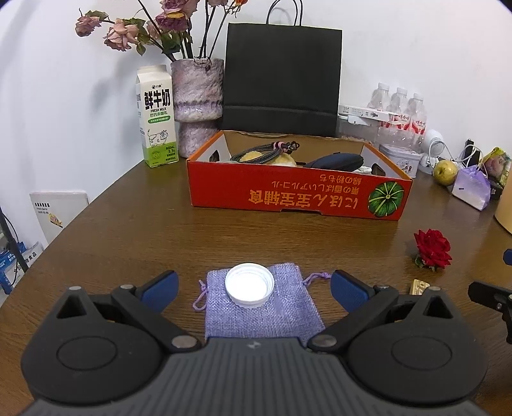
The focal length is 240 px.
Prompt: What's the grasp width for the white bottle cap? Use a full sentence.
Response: The real-world width of the white bottle cap is close to 0.041 metres.

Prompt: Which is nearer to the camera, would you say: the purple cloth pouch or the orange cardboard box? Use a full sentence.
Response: Of the orange cardboard box and the purple cloth pouch, the one nearer the lens is the purple cloth pouch.

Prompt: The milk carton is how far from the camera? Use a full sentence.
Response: The estimated depth of the milk carton from the camera is 0.458 metres.

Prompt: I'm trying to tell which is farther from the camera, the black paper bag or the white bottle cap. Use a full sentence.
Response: From the camera's viewpoint, the farther of the black paper bag and the white bottle cap is the black paper bag.

